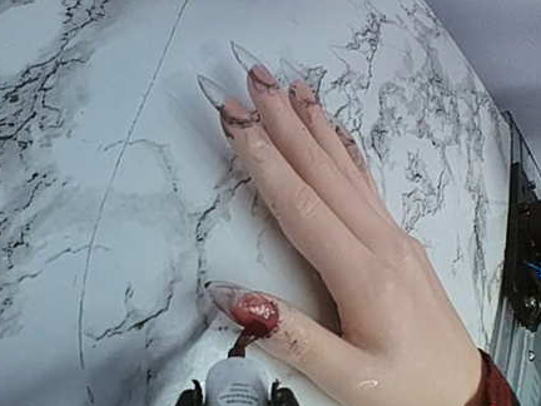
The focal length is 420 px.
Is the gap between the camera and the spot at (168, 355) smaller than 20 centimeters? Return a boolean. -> True
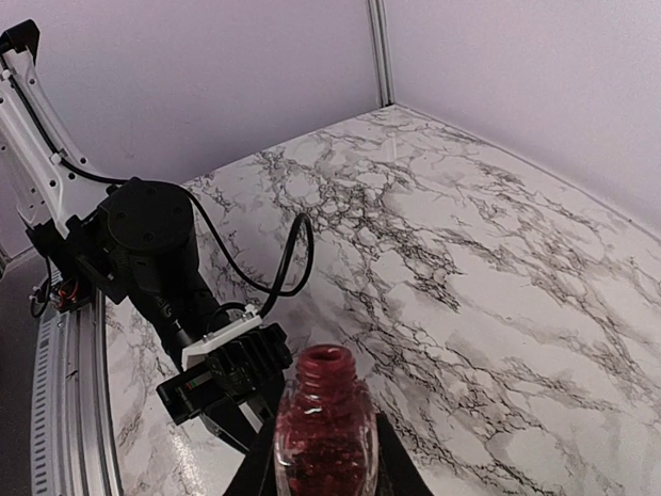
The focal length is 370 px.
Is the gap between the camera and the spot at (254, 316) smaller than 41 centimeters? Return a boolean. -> True
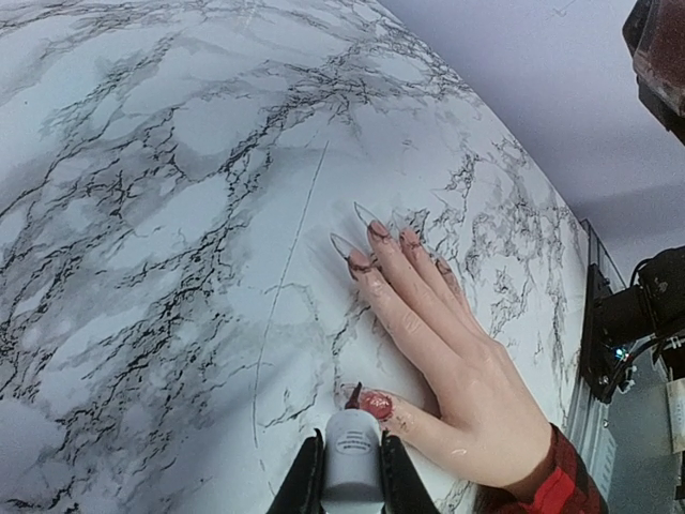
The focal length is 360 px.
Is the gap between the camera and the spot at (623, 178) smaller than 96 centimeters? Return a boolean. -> True
